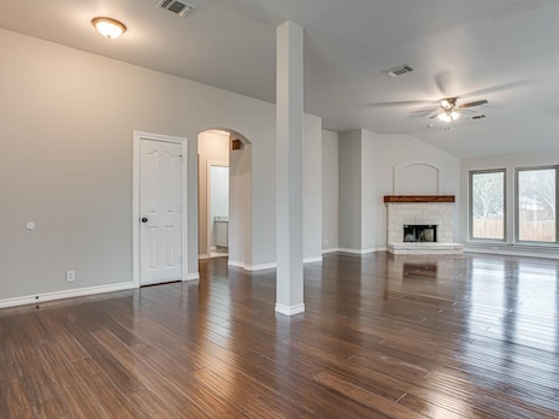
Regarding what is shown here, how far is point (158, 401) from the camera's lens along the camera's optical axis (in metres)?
2.09

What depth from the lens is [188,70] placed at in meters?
5.06

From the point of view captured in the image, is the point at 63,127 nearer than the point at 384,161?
Yes

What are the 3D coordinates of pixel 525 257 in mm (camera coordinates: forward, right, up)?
(7981, 5826, -1126)

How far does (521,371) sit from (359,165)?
6.65 m

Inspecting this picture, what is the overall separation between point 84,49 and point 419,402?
5.18m

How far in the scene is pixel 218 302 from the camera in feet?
13.8

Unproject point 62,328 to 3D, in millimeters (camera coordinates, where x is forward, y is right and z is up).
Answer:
(3375, -2049, -1122)

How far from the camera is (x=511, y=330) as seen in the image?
315 centimetres

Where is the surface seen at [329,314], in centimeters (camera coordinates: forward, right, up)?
(369, 54, -113)

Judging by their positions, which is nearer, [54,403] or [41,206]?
[54,403]

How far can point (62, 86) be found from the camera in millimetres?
4366

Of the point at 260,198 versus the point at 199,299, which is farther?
the point at 260,198

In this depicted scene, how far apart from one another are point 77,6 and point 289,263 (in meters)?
3.34

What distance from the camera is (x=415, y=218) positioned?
9.18 m

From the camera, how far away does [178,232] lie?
5381 millimetres

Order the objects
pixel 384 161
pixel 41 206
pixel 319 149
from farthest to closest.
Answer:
pixel 384 161, pixel 319 149, pixel 41 206

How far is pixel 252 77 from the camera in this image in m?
5.29

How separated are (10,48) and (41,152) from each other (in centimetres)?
117

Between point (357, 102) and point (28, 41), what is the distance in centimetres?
496

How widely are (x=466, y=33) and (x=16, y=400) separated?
5.11 meters

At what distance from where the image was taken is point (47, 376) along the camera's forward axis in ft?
7.97

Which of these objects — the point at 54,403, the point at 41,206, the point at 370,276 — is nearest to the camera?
the point at 54,403
